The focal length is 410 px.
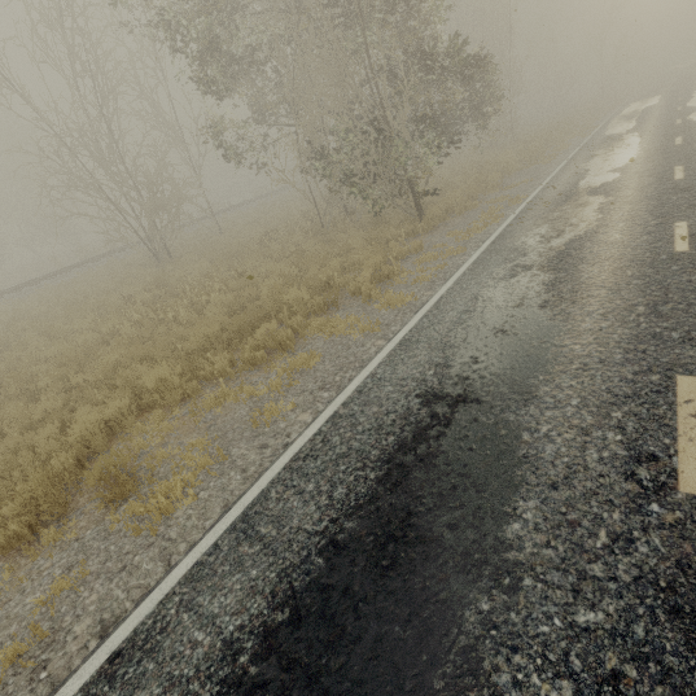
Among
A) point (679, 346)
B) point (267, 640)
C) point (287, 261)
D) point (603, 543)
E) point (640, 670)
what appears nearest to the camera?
point (640, 670)

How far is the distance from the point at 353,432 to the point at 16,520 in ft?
13.3

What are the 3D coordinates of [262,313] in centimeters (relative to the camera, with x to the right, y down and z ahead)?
(-187, -77, 935)

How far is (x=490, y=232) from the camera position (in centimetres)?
1076

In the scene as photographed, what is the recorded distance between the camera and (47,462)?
659 centimetres

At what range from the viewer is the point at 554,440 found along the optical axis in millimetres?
3583

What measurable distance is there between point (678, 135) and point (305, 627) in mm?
18793

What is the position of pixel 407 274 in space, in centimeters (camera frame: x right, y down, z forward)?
(143, -173, 974)

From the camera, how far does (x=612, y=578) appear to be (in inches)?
96.5

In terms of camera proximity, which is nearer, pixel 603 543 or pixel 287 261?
pixel 603 543

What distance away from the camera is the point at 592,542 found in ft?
8.81

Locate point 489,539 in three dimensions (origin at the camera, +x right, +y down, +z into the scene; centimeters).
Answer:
(103, 140, 294)

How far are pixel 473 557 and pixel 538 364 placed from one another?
2561 millimetres

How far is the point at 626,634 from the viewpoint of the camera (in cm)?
218

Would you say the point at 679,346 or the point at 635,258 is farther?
the point at 635,258

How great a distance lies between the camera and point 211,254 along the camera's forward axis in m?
18.3

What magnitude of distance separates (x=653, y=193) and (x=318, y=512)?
10.2 m

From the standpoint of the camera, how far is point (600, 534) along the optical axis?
2.71 metres

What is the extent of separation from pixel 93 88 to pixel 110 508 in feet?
64.9

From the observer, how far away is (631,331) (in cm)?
468

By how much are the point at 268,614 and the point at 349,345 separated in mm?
4680

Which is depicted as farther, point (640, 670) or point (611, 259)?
point (611, 259)

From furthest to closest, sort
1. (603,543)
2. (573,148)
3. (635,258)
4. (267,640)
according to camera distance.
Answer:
(573,148)
(635,258)
(267,640)
(603,543)
